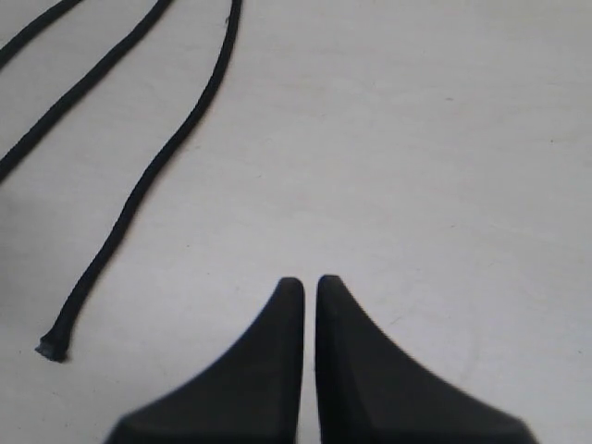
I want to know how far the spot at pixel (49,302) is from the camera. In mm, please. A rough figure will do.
239
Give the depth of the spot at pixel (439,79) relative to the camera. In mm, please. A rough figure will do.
278
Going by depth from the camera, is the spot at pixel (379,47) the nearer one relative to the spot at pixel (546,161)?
no
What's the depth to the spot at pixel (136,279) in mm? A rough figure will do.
241
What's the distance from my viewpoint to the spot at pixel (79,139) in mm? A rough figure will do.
278
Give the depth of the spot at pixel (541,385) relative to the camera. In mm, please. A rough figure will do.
208
